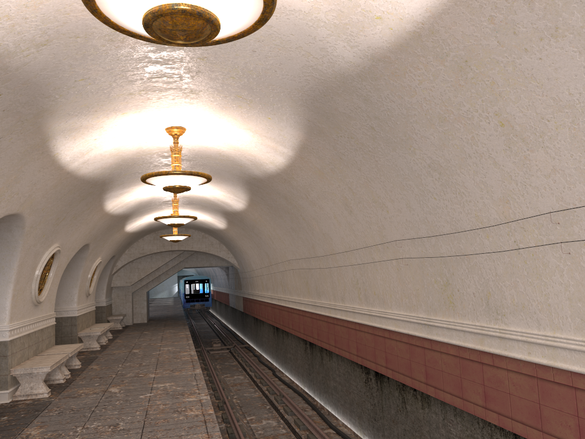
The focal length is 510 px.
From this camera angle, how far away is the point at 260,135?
23.5 ft

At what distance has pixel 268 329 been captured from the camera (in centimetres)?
1708

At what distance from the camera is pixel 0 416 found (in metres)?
7.23

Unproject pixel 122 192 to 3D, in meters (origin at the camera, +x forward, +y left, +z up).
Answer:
(10.89, 3.65, 0.58)

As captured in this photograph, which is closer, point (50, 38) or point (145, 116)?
point (50, 38)

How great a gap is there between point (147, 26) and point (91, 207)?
28.0ft

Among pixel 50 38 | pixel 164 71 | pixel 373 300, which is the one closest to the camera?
pixel 50 38

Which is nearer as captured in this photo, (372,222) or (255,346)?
(372,222)

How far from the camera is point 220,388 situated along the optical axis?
12134mm

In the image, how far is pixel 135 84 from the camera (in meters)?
5.57

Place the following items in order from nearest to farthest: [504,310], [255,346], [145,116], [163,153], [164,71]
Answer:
1. [504,310]
2. [164,71]
3. [145,116]
4. [163,153]
5. [255,346]

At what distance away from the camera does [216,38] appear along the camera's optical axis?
2950 mm

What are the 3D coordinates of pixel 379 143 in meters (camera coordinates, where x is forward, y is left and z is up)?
(5.38, -0.93, 0.81)

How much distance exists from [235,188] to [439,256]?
20.7ft

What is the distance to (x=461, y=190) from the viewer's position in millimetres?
4703

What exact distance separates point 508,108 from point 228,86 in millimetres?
3185

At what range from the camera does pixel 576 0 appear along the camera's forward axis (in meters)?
2.71

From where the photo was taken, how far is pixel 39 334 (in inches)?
397

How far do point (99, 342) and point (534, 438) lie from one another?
13.6 m

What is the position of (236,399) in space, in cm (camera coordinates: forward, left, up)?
(1234, 137, -439)

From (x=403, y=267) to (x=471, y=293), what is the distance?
1447mm

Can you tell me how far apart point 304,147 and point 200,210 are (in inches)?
368
